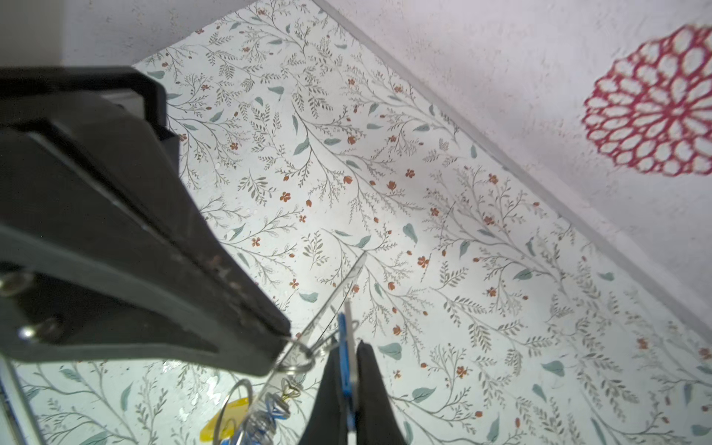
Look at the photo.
How far into the scene is the surface at x=332, y=313, counting from the camera, in centimeters? Just the number.
34.8
How far into the scene is the surface at x=180, y=16, counting from the camera, in centimeters? Just the number.
52.8
How far into the scene is the surface at x=557, y=373, counting from the camera, in centimeters? Just the number.
34.0
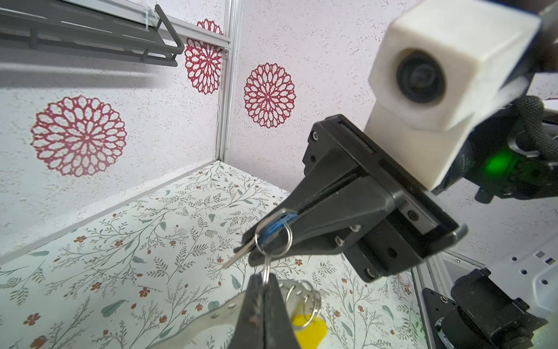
How far into the scene is the surface at x=237, y=140, counting from the camera, in centimeters? Just the number.
84.2
How far into the scene is the surface at x=389, y=192, counting from the camera, in centimeters? Just the number.
10.7
How far into the scene is the surface at x=124, y=115, counting from the camera, in centimeters? Just the number.
49.3
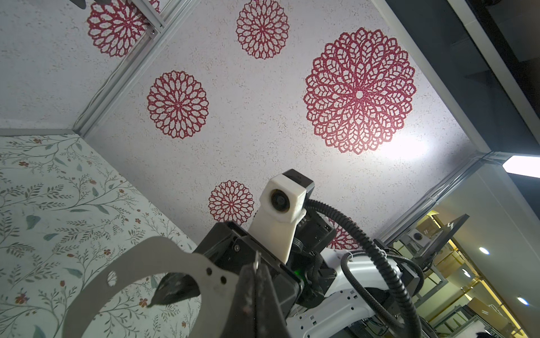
How far into the scene is the surface at x=46, y=103, counting from the camera, in centimeters? Just the number.
49.6
How far into the scene is the surface at x=59, y=92, counting from the camera, in centimeters? Just the number.
50.3
How far into the scene is the surface at x=279, y=292, counting from the camera, in centimeters? Just the number.
14.1
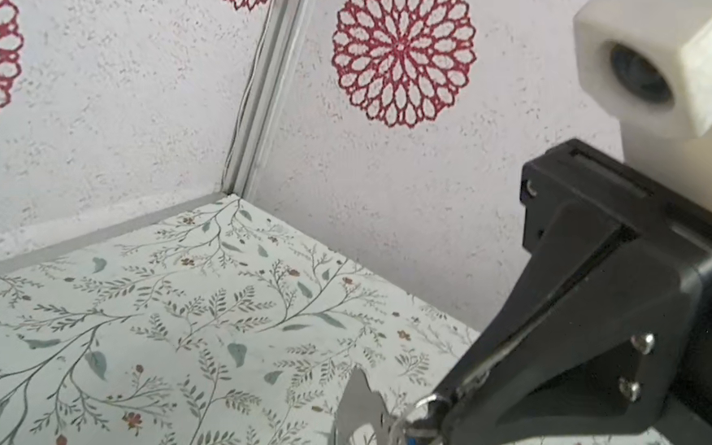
How far into the scene is the surface at x=657, y=9, counting from the camera, in centimeters? Just the number.
11.8
How far into the scene is the surface at x=214, y=152, counting from the camera, in centimeters? Just the number.
81.1
How far into the scene is the surface at x=179, y=80, counting from the camera, in centimeters? Just the number.
66.6
